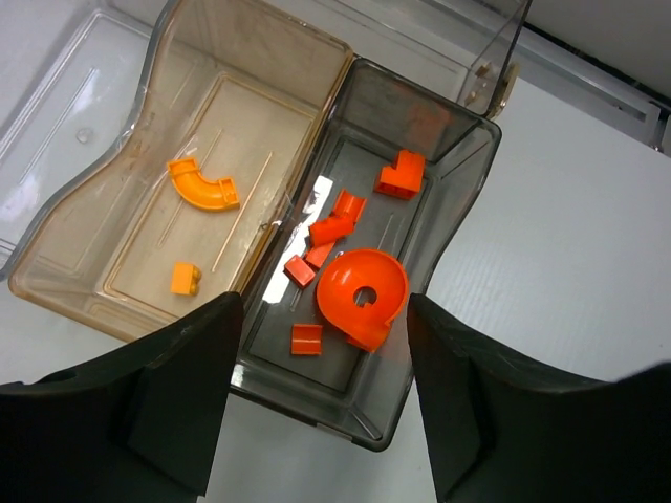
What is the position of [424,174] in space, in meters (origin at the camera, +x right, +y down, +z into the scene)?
(0.053, -0.051, 0.254)

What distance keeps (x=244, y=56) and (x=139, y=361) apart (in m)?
0.195

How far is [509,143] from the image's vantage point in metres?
0.271

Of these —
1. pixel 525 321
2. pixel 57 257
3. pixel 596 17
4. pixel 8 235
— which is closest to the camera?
pixel 57 257

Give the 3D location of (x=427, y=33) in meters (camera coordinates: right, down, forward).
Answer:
(0.060, -0.151, 0.273)

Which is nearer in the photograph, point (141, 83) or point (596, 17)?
point (141, 83)

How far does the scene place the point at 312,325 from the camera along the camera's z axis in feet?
0.732

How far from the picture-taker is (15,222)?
212mm

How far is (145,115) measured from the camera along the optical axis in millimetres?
190

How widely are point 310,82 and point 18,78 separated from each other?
16.1 centimetres

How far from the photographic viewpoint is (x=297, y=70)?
22.0 centimetres

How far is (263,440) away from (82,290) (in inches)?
4.71

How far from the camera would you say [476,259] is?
0.253 m

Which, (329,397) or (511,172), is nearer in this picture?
(329,397)

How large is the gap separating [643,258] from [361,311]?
8.01 inches

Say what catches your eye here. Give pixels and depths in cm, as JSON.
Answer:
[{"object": "metal rail", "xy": [600, 81], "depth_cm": 31.8}, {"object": "white table", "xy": [545, 210], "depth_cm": 26.7}]

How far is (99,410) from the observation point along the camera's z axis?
0.063m

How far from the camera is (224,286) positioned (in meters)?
0.224
